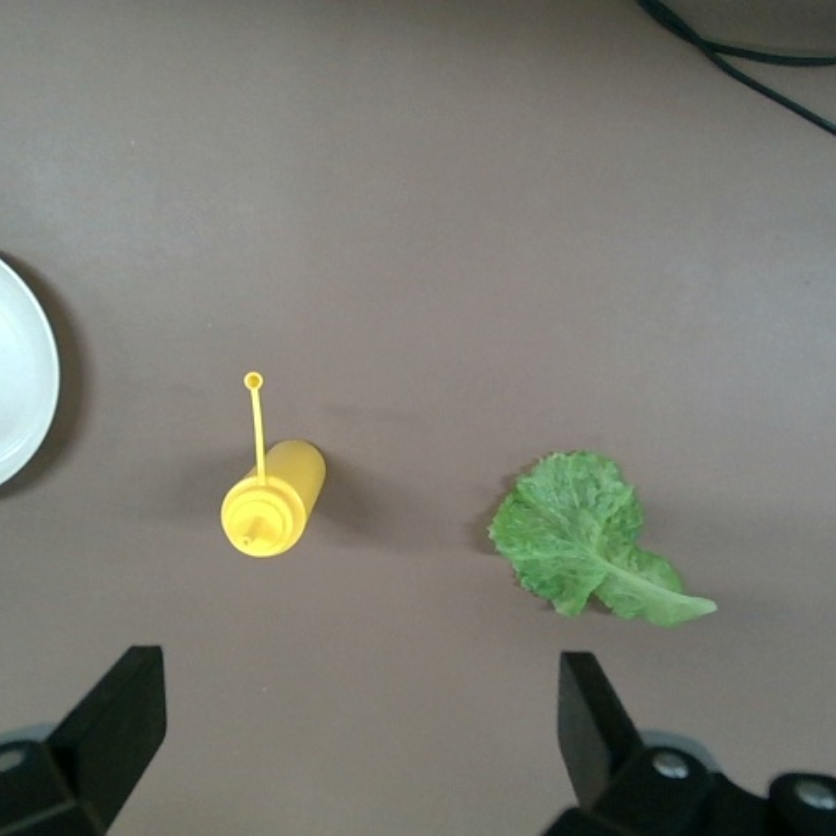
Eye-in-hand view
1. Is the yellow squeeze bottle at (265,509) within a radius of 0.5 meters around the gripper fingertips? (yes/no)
yes
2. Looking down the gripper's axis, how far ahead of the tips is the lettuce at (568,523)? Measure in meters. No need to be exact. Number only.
0.34
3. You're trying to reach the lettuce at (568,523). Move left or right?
right
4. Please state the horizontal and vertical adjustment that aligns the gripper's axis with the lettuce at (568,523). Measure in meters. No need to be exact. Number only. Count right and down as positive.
[0.13, 0.06]
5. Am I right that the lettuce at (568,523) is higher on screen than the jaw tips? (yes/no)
yes
